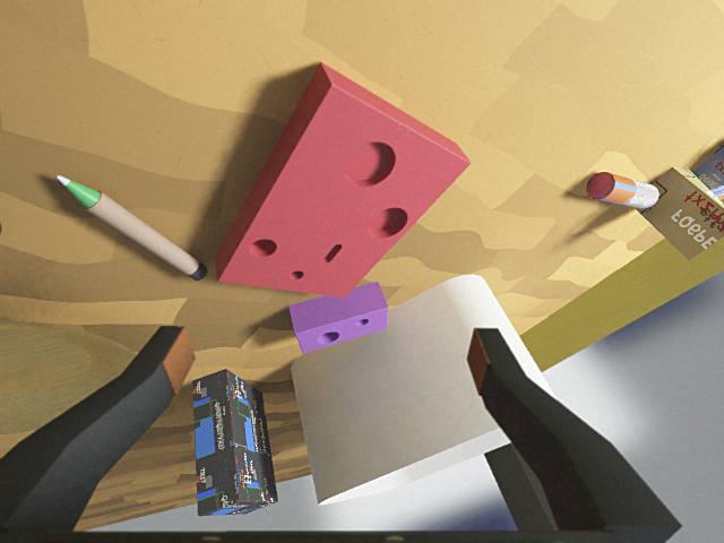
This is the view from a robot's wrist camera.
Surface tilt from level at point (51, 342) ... 1 degree
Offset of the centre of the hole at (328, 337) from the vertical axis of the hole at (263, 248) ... 12.4cm
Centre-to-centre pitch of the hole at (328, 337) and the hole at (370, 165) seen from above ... 16.8cm
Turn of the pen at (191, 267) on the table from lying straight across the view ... 71 degrees
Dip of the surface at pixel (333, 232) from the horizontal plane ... 0 degrees
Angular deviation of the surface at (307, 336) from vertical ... 88 degrees
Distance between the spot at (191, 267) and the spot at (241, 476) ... 19.9cm
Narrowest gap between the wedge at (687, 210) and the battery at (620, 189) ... 1.5cm
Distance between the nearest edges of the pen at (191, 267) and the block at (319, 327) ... 8.4cm
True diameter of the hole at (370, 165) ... 2.7cm
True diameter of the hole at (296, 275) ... 1.0cm
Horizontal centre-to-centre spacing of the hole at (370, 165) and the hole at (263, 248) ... 7.7cm
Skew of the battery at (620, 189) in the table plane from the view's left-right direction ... 24 degrees
